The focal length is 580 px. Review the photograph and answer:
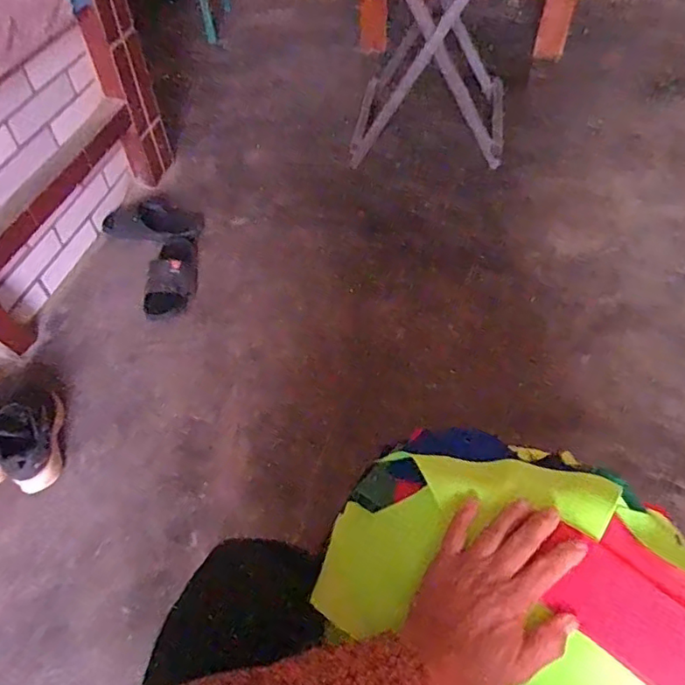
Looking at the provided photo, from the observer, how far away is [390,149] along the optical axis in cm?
156.3

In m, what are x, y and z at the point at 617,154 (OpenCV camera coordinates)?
(0.765, -0.531, 1.703)

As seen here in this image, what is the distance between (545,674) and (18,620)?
82.9cm

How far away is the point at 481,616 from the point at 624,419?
0.77m

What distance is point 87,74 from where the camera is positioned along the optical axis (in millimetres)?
1316

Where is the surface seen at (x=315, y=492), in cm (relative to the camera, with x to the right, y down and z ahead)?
(-5.2, 26.7, 103.9)

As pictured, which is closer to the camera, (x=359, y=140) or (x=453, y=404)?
(x=453, y=404)

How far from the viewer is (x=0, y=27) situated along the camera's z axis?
1.04 m

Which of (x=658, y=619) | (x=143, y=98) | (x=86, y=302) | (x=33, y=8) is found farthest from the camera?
(x=143, y=98)

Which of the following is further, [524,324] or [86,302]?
[86,302]

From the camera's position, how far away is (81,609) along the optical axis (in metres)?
0.91

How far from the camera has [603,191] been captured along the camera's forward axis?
5.186ft

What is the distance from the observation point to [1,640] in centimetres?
87.4

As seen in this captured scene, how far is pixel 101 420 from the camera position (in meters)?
1.12

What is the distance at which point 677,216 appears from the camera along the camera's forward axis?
149.9 cm

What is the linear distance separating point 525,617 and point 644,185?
145.1 centimetres

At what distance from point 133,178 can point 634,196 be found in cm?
134.4

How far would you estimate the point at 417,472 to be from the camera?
21.87 inches

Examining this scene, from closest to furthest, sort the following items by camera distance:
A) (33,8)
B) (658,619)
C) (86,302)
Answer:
(658,619), (33,8), (86,302)

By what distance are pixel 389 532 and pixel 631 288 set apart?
105.2 cm

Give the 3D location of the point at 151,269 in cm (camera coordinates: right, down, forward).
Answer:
(-46.4, -17.9, 135.8)

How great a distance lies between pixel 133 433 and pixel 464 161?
110.9 cm

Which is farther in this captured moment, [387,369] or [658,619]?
[387,369]
